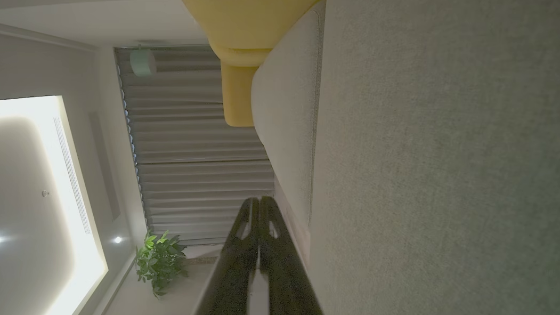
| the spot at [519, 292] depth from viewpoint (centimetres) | 11.4 |
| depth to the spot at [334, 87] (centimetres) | 32.9 |
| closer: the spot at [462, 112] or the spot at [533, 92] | spot at [533, 92] |
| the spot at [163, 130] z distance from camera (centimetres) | 370.9 |
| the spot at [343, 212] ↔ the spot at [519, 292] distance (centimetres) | 17.6 |
